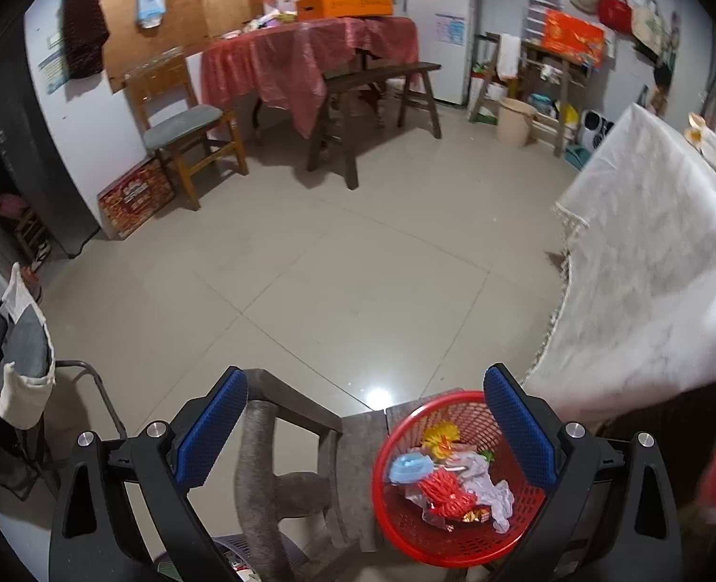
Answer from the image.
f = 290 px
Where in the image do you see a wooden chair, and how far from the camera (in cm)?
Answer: (180, 120), 97.5 cm
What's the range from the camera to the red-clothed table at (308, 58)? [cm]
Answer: Around 80.3 cm
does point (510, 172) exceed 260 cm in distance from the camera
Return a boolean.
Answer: False
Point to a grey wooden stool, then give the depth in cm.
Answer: (352, 461), 39.0 cm
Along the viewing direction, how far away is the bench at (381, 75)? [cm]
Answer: Around 107.0 cm
